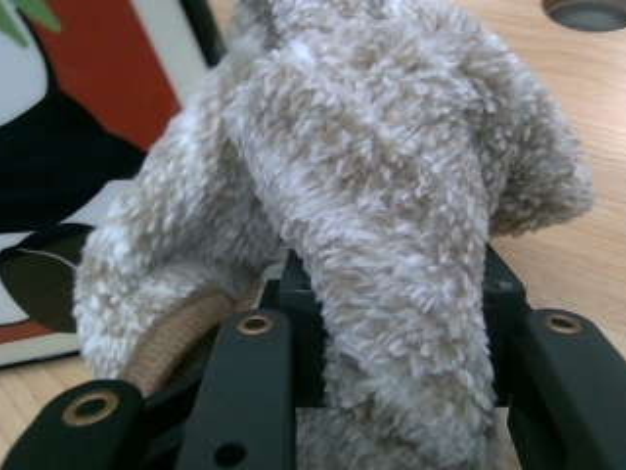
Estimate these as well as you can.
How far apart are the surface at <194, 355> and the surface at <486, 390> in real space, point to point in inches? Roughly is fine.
2

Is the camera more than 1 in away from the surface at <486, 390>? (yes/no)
Yes.

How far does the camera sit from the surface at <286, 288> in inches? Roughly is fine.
3

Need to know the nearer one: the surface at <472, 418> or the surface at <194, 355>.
surface at <472, 418>

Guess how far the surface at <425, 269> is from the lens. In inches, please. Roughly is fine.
3

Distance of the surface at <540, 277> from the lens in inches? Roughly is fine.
5

